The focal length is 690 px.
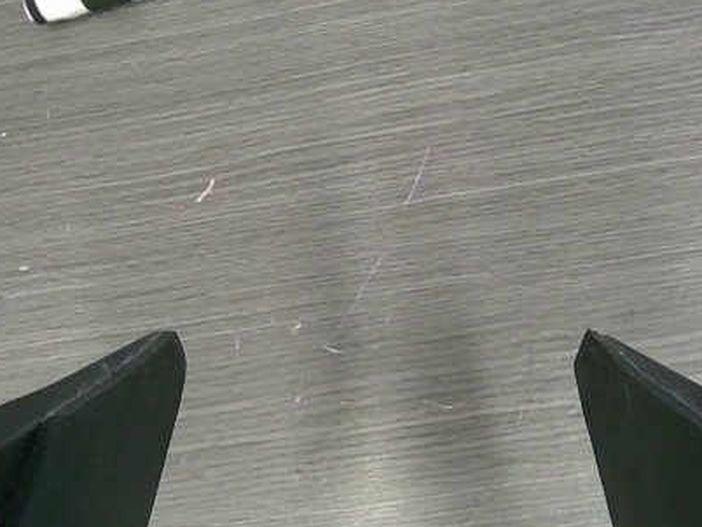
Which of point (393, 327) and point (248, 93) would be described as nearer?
point (393, 327)

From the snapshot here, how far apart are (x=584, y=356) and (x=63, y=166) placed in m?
0.254

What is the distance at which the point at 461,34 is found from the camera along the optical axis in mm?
296

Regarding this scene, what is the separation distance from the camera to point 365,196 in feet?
0.955

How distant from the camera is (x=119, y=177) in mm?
309

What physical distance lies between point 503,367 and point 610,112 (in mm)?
115

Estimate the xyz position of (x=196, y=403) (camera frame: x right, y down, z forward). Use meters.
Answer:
(-0.064, 0.058, 0.288)

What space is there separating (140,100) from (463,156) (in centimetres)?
14.7

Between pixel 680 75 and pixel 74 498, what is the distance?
27.6 cm

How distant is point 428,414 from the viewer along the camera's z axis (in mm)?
273

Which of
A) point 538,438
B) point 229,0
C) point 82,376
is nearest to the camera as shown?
point 82,376

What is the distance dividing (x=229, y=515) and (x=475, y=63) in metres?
0.215

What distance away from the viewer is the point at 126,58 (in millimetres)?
318

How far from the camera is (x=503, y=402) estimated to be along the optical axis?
0.269 metres

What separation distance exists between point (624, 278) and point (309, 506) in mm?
156

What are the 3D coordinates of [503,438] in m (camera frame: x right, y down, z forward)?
(0.060, 0.069, 0.267)

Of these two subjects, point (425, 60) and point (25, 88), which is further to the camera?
point (25, 88)

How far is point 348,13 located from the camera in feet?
1.002

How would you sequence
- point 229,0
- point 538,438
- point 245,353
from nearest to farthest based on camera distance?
point 538,438
point 245,353
point 229,0

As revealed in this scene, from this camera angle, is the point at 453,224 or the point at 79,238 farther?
the point at 79,238

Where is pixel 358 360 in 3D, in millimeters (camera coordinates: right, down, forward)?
(3, 40, 281)

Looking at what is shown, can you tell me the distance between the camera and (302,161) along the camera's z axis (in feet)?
0.977

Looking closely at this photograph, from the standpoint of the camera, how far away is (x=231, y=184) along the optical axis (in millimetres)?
301
